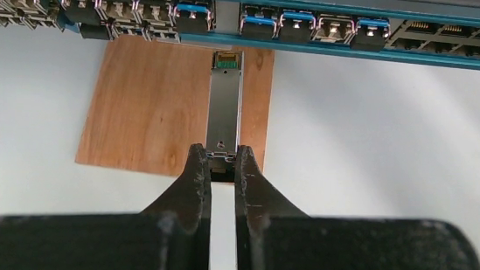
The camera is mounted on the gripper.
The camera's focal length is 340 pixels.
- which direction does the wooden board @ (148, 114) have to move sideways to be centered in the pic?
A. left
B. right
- B.
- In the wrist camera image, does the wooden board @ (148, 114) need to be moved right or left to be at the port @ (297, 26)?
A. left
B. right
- B.
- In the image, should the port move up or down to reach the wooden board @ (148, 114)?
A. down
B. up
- A.
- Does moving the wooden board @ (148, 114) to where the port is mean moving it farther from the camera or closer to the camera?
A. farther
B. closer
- B.
